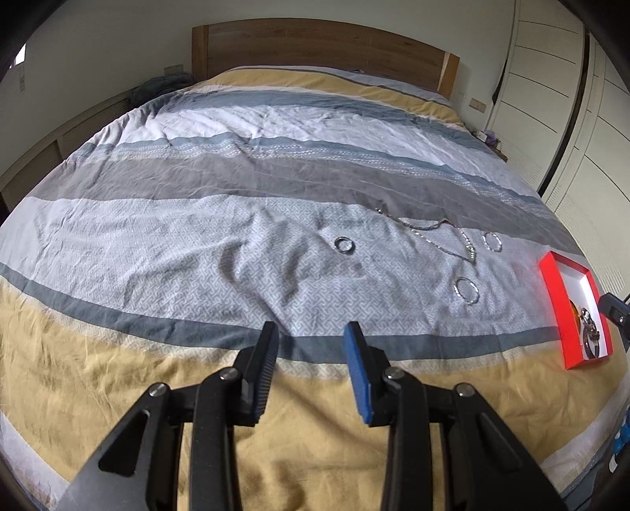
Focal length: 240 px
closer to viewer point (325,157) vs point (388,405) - point (388,405)
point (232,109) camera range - 631 mm
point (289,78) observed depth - 956 mm
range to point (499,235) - 325 mm
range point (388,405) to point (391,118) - 938 mm
